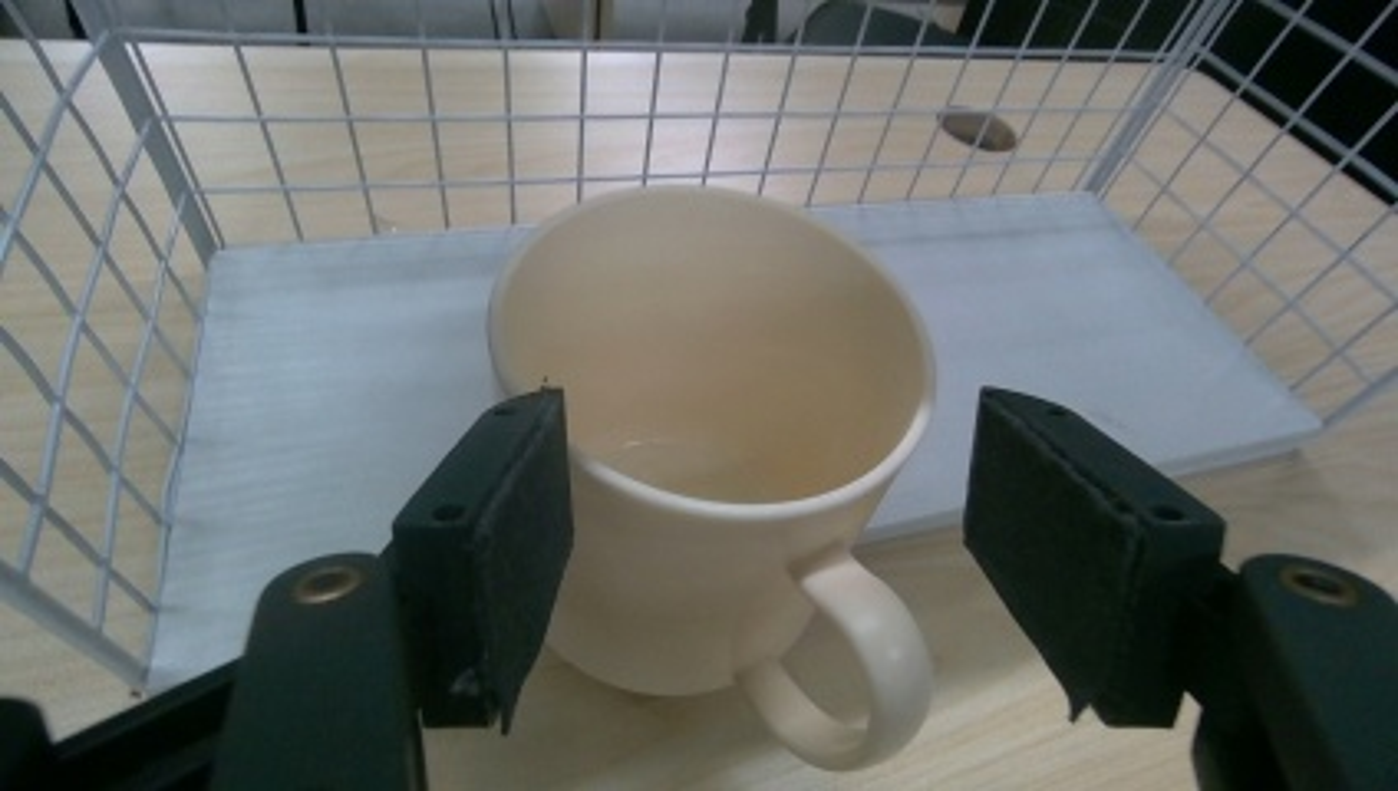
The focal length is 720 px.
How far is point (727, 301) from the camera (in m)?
0.186
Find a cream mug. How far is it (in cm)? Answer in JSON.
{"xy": [727, 337], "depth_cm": 19.2}
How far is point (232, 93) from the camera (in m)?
0.325
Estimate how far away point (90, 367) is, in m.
0.225
